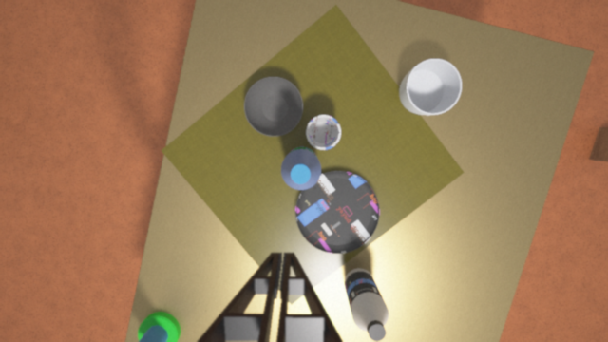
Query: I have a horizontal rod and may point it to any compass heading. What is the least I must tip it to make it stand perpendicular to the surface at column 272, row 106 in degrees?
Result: 90
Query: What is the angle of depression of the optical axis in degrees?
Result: 84
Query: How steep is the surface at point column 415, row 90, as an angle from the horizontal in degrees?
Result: 0
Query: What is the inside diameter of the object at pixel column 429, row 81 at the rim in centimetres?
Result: 9.9
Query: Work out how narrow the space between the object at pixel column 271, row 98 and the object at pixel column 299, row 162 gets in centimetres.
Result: 3.5
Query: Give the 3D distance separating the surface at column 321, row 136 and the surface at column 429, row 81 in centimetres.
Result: 25.3
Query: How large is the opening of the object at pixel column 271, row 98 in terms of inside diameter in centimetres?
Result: 11.5
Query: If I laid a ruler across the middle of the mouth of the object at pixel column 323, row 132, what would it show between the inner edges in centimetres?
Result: 5.9
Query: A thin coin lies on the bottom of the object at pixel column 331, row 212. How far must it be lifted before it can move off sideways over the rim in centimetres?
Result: 1.1
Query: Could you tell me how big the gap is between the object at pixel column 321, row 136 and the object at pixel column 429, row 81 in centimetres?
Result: 14.1
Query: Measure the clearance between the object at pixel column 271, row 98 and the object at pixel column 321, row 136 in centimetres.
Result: 2.1
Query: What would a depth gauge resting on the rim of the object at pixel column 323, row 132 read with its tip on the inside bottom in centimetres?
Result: 7.1
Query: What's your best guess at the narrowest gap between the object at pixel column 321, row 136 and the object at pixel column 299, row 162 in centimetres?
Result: 0.9
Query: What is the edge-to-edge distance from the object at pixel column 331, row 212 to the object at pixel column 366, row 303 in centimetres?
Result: 4.7
